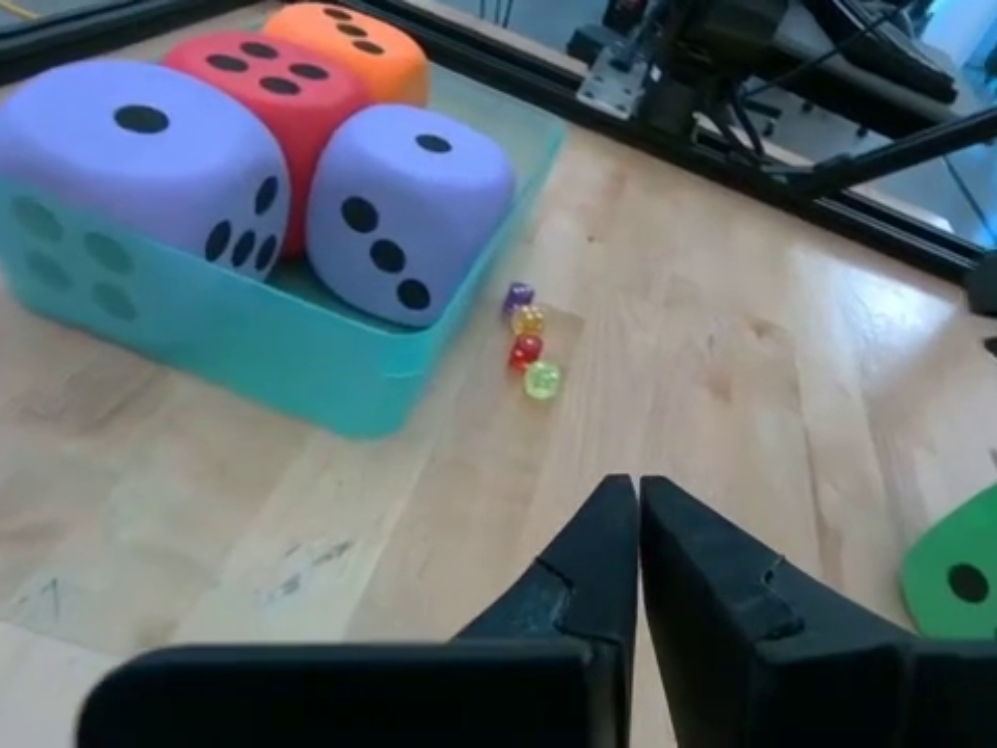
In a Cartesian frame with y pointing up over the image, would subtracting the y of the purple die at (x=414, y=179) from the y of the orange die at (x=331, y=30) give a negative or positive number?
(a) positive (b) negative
a
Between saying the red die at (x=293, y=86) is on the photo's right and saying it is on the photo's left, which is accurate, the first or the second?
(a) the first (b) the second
b
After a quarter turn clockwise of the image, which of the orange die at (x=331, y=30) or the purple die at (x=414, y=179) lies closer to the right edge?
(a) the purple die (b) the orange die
b
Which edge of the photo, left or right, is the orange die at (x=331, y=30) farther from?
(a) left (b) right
b
